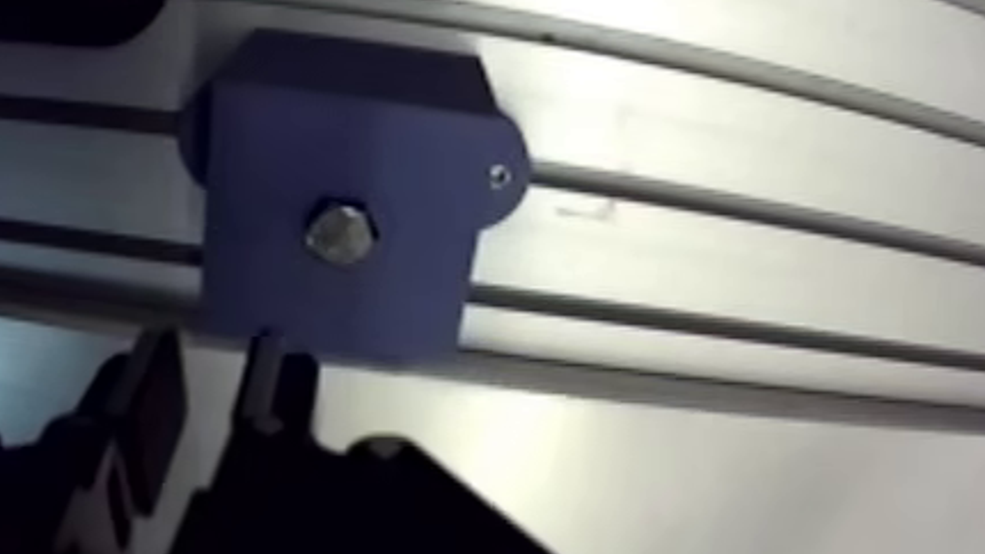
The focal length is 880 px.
[request] I'd like to know the width of the metal bolt located at <342, 232>.
[reply] 1.9 cm.
